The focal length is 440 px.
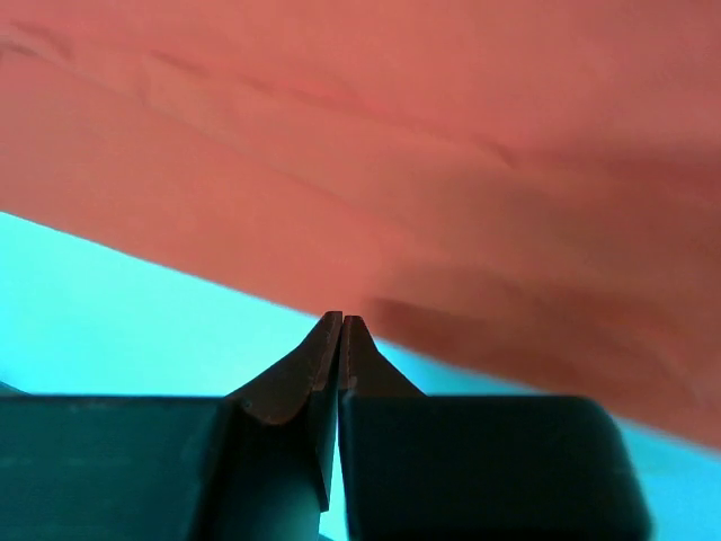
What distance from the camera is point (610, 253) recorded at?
0.13m

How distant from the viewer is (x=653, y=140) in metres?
0.12

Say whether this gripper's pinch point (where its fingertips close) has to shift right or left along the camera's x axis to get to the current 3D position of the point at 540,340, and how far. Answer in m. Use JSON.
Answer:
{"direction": "right", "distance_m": 0.069}

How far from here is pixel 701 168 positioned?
0.12 metres

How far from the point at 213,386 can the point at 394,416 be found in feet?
0.78

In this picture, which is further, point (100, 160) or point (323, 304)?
point (100, 160)

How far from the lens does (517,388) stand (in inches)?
6.49

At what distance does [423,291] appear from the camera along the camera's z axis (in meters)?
0.17

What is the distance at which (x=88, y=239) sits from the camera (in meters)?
0.25

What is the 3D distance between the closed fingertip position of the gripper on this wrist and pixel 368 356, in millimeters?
45

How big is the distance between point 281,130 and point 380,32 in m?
0.05

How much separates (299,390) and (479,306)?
0.305ft

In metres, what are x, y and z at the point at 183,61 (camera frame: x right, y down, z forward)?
(-0.071, -0.086, 0.174)

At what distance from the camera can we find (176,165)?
198 mm

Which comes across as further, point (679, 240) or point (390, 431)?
point (679, 240)

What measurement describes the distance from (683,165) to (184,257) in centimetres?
20.3

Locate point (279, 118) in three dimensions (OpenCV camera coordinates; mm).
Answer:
(-30, -60, 166)

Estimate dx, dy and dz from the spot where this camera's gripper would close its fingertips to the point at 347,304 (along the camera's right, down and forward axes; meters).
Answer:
(0.001, -0.005, 0.036)

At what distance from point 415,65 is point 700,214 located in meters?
0.09

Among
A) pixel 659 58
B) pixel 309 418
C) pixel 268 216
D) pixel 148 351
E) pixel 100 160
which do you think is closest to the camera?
pixel 309 418

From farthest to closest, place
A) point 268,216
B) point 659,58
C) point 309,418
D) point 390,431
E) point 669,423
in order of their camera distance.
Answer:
point 268,216 > point 669,423 > point 659,58 > point 309,418 > point 390,431

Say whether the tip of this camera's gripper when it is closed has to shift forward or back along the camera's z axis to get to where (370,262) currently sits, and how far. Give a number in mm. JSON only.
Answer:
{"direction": "forward", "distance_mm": 23}

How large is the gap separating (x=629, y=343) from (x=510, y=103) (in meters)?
0.09

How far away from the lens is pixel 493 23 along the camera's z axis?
123 millimetres

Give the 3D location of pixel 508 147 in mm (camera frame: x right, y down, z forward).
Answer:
(45, -40, 135)

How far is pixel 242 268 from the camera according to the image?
20.4cm

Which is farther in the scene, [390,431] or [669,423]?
[669,423]
